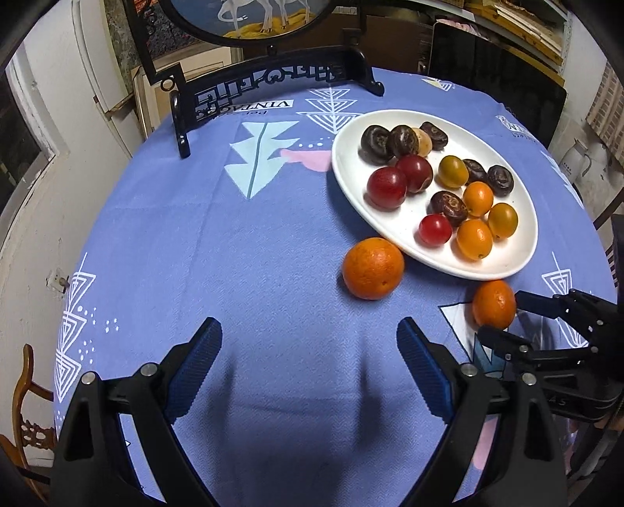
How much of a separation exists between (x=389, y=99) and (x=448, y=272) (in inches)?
15.09

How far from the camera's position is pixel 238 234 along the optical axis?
0.731 ft

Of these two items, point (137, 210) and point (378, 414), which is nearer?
point (378, 414)

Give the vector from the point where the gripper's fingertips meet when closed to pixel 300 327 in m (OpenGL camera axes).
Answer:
(-0.006, -0.019, -0.046)

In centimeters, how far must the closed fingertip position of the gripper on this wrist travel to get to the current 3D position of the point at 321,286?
6.4

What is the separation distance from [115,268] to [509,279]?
424 mm

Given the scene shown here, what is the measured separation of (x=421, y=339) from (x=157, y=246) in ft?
0.822

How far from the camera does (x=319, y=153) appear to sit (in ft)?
0.902

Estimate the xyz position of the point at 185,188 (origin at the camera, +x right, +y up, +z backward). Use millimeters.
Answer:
(-153, 84, -262)

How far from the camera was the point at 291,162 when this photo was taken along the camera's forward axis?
0.880ft

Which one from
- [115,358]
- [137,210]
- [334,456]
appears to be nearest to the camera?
[334,456]

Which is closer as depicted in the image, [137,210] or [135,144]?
[137,210]

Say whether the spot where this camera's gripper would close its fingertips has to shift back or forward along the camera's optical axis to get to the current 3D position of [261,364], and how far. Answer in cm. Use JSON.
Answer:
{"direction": "forward", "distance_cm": 3.2}

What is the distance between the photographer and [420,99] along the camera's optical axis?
37.4cm

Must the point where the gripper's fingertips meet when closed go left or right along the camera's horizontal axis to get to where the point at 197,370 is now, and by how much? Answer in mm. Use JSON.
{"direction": "left", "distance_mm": 46}

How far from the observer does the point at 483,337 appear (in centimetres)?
14.2

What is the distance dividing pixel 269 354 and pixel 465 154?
34.5 centimetres

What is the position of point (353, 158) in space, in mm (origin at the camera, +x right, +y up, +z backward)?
(49, 107, -246)

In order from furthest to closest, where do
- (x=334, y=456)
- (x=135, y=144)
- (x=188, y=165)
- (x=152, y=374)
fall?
(x=135, y=144) → (x=188, y=165) → (x=334, y=456) → (x=152, y=374)

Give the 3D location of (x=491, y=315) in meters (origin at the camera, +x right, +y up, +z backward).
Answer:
(0.142, -0.046, -0.142)

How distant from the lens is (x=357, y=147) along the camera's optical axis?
25.4 cm

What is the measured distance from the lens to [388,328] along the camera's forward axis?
17.3 centimetres

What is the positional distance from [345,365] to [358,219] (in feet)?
0.436

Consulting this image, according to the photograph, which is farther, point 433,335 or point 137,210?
point 137,210

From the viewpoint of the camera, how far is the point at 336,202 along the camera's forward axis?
23.6 centimetres

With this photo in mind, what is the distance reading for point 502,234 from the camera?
0.600 feet

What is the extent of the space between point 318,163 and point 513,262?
0.780 feet
